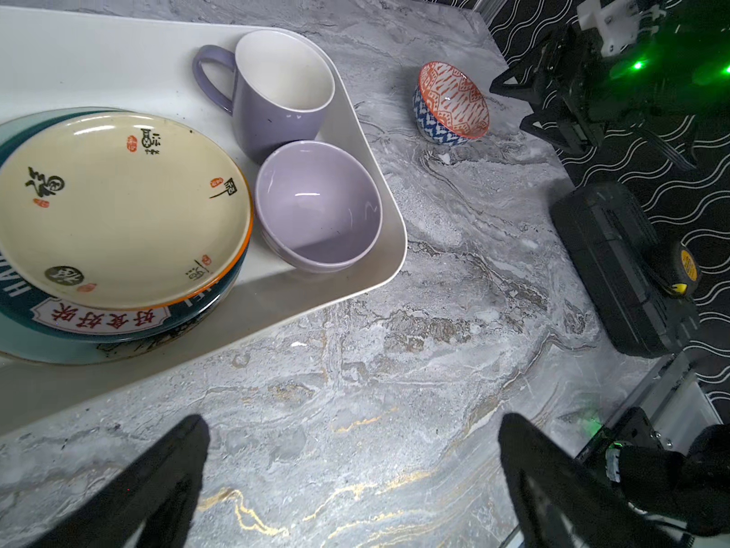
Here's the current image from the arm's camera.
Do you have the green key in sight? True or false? false
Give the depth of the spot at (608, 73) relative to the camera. It's 299 mm away.
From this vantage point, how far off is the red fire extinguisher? I'd need a view that shows the red fire extinguisher, and this one doesn't.
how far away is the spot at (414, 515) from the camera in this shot It's 290 mm away.
